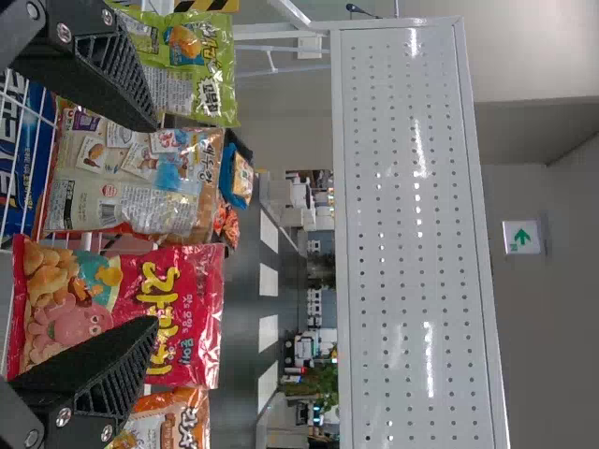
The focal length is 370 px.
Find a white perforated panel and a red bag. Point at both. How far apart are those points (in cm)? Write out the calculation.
White perforated panel: pixel (412, 233), depth ≈ 46.2 cm
Red bag: pixel (178, 308), depth ≈ 42.6 cm
Difference across the image ≈ 29.4 cm
Depth difference = 46.2 - 42.6 = 3.6 cm
Total distance = sqrt(difference across the image^2 + depth difference^2) = sqrt(29.4^2 + 3.6^2) = 29.6 cm
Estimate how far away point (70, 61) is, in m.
0.10
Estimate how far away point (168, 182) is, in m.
0.44
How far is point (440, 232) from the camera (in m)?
0.46
